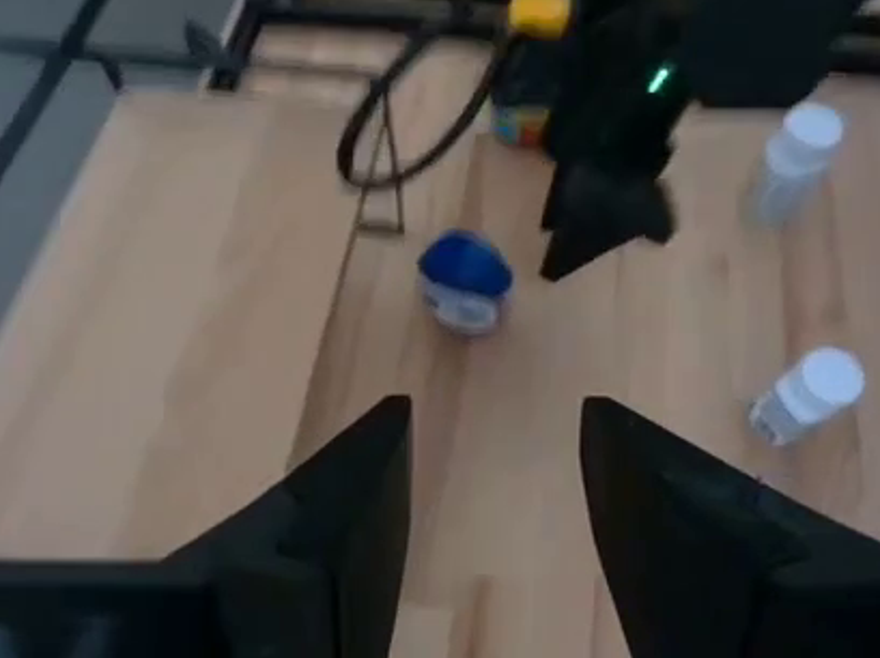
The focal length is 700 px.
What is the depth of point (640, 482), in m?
0.083
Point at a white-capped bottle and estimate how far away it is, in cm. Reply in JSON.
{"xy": [799, 149], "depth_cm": 53.2}
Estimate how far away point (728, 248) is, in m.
0.594
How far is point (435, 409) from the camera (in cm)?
53.5
